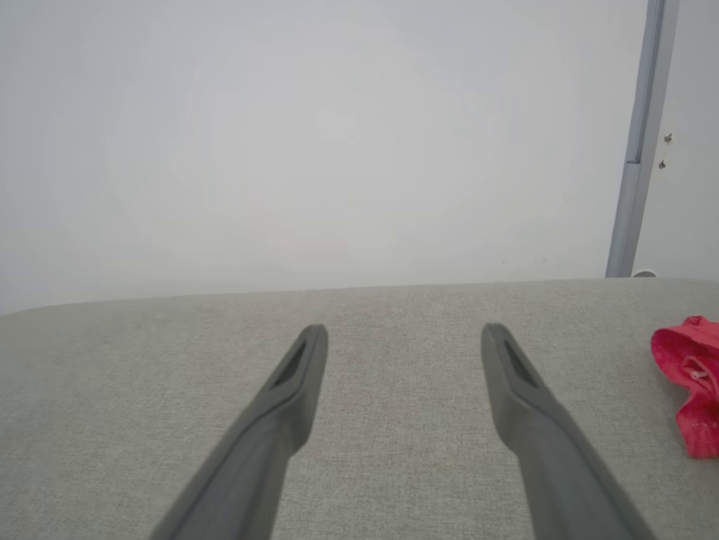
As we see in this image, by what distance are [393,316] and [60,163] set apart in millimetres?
617

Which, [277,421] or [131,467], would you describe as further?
[131,467]

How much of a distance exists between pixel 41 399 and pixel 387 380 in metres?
0.32

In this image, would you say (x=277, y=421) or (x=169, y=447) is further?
(x=169, y=447)

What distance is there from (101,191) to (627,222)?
2.779 feet

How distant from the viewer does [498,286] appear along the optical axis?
1.348 feet

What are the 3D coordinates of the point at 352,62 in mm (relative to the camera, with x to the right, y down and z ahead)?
(-9, -281, 510)

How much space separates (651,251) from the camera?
1.833 ft

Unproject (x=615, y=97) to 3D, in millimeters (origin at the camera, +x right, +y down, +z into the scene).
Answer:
(345, -233, 472)

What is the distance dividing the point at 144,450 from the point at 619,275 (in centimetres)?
66.5

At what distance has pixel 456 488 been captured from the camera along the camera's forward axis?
217mm

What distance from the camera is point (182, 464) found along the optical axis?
0.872 ft

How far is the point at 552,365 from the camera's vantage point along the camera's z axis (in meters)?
0.28

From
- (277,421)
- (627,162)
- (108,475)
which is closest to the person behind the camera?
(277,421)

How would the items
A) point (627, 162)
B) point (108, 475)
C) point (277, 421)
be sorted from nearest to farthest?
point (277, 421) → point (108, 475) → point (627, 162)

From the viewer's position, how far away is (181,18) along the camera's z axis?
1.695 feet

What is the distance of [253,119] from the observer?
0.56 metres

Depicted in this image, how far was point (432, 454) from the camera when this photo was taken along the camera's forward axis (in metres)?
0.24

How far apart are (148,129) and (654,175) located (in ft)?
2.48

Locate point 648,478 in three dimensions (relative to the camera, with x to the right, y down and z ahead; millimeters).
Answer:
(165, 119, 197)

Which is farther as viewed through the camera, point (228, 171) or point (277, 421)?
point (228, 171)

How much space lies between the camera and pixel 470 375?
0.956 ft

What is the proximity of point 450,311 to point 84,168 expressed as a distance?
627 millimetres
